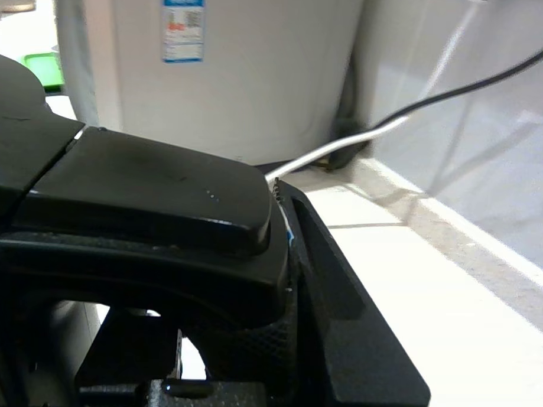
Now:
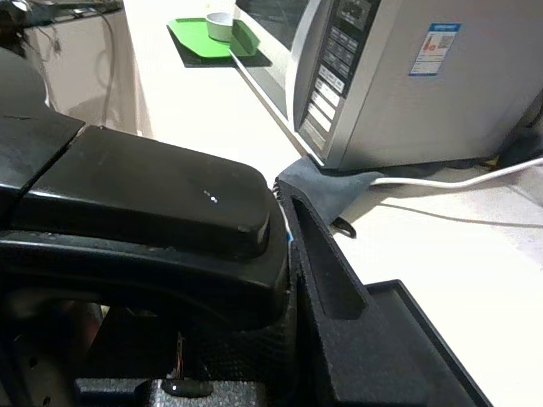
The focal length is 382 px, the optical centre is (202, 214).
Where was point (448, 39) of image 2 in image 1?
[196, 16]
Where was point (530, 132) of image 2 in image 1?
[351, 121]
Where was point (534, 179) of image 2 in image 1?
[364, 174]
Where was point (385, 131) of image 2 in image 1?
[170, 132]
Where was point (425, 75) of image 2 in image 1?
[186, 61]
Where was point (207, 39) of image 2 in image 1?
[51, 69]
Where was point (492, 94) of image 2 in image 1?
[289, 81]
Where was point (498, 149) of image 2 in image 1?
hidden
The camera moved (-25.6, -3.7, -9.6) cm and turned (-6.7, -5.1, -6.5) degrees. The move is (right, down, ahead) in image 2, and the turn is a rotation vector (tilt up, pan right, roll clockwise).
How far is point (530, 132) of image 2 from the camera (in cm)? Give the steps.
Match in image 1: (351, 121)
Lens distortion: too large to triangulate
Depth by eye ≈ 62.9 cm
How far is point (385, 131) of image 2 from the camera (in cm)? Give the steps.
Match in image 1: (170, 132)
Lens distortion: small
With the camera's turn undone = (170, 132) rotated by (6.7, 5.1, 6.5) degrees = (216, 83)
Parallax in x = 216 - 385 = -169 px
Pixels from centre = 216 - 202 = 14 px
Depth = (focal length × move right - pixels from centre × move ahead) / parallax = (382 × (-25.6) - 14 × (-9.6)) / (-169) = (-9779.2 - (-134.4)) / (-169) = -9644.8 / (-169) = 57.1 cm
